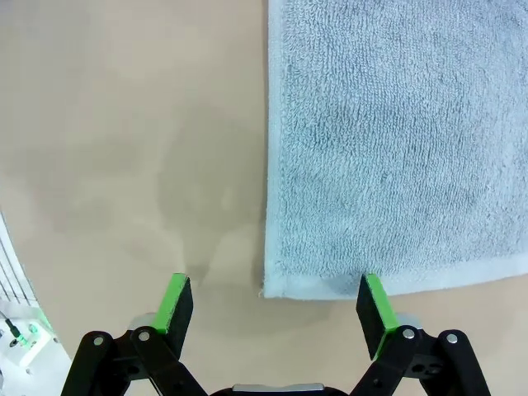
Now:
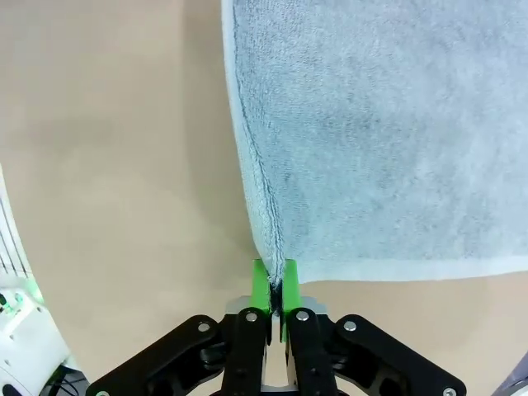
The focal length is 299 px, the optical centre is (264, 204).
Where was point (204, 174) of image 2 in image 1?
[251, 179]
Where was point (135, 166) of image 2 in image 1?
[161, 174]
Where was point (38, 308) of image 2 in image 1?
[54, 339]
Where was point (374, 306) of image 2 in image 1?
[442, 317]
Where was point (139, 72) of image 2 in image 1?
[160, 54]
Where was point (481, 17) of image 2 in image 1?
out of view
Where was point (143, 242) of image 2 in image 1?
[176, 269]
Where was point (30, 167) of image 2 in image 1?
[30, 185]
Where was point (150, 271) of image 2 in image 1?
hidden
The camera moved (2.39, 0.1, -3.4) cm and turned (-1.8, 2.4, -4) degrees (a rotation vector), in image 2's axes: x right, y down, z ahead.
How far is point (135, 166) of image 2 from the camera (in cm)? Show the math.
Same point in image 1: (161, 174)
Lens distortion: too large to triangulate
Depth ≈ 16.4 cm
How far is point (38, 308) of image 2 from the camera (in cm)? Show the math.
Same point in image 1: (54, 339)
Lens distortion: too large to triangulate
Depth ≈ 37.4 cm
